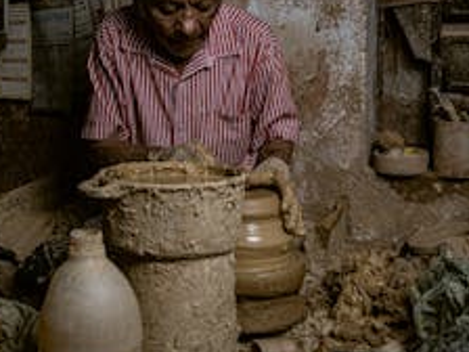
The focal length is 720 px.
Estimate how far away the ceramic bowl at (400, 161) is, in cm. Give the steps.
Edges: (371, 161), (429, 161)
Physical size: about 26.1 cm
Apparent size = 429 - 371 = 58 px
Distance from the camera = focal length * physical size / apparent size = 720 * 26.1 / 58 = 324.0 cm
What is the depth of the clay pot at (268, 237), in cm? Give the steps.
Edges: (268, 188), (267, 298)
Physical size: about 32.0 cm
Apparent size = sqrt((268 - 267)^2 + (298 - 188)^2) = 110 px
Distance from the camera = focal length * physical size / apparent size = 720 * 32.0 / 110 = 209.5 cm
